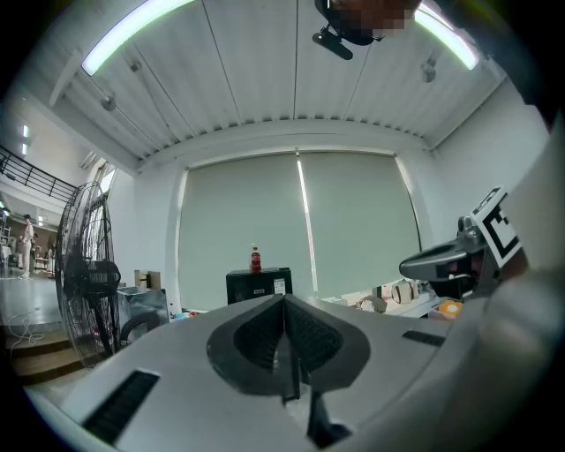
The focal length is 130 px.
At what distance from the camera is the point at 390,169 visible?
1687mm

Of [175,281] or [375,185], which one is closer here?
[175,281]

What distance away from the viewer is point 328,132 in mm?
1608

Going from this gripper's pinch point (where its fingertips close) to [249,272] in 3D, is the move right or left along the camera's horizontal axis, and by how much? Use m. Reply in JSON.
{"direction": "left", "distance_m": 0.202}

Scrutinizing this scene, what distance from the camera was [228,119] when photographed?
4.864ft

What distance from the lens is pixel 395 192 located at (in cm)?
160.7

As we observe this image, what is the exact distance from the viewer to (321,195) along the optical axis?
1642 mm

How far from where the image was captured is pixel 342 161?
68.47 inches

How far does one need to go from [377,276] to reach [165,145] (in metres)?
3.716

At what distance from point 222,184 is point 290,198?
97.2 centimetres

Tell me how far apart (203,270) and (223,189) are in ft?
3.650

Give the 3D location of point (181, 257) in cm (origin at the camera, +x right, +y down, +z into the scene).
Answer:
(-133.3, 39.8, 156.4)

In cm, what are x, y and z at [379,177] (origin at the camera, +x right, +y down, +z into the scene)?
(150.6, -77.4, 166.7)

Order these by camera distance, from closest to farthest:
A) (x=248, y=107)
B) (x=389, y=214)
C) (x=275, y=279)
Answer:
(x=275, y=279) < (x=248, y=107) < (x=389, y=214)

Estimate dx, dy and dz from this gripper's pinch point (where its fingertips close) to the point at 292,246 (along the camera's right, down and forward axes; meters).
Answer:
(0.146, 0.162, 1.420)

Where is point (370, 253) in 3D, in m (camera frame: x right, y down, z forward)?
(1.133, 0.320, 1.461)

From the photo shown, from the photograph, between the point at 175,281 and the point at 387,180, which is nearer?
the point at 175,281

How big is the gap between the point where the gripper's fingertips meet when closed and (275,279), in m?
0.715

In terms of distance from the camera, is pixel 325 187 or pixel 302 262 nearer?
pixel 302 262

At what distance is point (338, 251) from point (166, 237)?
2.157 metres

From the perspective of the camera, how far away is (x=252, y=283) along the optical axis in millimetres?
742

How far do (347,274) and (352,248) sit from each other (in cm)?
31.4

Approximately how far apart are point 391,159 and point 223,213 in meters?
2.815

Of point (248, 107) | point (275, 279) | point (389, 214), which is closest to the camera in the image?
point (275, 279)

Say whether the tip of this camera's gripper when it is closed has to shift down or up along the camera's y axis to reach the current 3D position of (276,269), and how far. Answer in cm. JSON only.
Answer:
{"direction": "down", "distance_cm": 22.7}

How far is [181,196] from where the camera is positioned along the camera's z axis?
1726 millimetres

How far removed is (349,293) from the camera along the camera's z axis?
1382 millimetres
